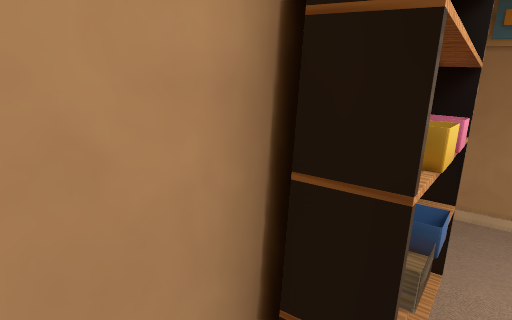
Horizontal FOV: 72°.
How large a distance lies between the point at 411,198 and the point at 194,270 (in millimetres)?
618

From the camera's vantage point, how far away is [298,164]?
111.7cm

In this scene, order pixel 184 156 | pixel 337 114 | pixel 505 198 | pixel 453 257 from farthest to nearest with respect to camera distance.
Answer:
pixel 505 198, pixel 453 257, pixel 337 114, pixel 184 156

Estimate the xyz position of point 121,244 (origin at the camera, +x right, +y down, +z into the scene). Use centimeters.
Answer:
(-28.8, 18.1, 75.6)

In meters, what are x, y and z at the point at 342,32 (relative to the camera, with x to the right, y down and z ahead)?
(0.240, -0.354, 0.981)

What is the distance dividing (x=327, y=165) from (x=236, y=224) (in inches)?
13.20

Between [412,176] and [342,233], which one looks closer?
[412,176]

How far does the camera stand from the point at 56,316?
0.661 m

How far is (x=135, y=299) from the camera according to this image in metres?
0.814

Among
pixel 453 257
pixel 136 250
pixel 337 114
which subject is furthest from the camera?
pixel 453 257

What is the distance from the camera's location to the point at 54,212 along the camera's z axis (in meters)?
0.625

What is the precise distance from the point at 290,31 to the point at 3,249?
3.229 feet

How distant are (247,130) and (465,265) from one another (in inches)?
111.78

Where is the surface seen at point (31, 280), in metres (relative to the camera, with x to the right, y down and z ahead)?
(-0.389, 0.209, 0.612)

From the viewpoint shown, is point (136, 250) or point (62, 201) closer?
point (62, 201)

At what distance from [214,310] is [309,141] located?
596 millimetres

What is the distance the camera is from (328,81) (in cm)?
102.3

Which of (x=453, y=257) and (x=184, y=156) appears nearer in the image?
(x=184, y=156)

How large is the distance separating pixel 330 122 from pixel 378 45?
0.243m

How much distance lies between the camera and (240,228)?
1.127 m

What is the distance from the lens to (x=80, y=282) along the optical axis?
0.690 metres

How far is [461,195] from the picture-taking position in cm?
410.3

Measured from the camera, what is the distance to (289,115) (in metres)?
1.267
